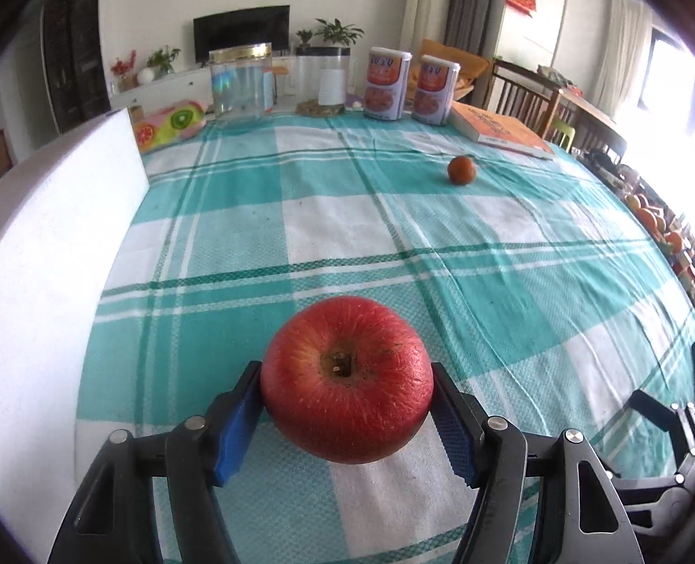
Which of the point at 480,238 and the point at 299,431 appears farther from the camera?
the point at 480,238

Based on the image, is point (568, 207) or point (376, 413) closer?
point (376, 413)

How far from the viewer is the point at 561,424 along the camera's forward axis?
123mm

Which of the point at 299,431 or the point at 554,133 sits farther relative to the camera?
the point at 554,133

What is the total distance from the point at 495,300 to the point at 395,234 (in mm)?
90

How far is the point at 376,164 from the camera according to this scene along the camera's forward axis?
28.9 centimetres

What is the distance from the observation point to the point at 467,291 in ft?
0.608

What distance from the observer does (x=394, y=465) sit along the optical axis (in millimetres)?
113

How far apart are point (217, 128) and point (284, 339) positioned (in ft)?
1.280

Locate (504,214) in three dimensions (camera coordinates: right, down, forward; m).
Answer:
(0.163, -0.071, 0.257)

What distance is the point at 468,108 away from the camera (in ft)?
1.447

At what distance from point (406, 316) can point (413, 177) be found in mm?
174

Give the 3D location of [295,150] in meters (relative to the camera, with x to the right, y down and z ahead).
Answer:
(-0.059, -0.151, 0.298)

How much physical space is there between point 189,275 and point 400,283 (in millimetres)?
144

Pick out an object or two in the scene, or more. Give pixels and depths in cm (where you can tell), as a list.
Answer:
- white board (49,245)
- small orange (461,169): 26.8 cm
- red apple (346,384): 8.7 cm
- fruit-print packet (171,124): 29.8 cm
- book (499,128): 40.4 cm

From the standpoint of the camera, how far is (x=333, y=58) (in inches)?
12.56

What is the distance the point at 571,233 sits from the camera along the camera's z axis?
0.259m

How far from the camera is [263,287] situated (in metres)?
0.174
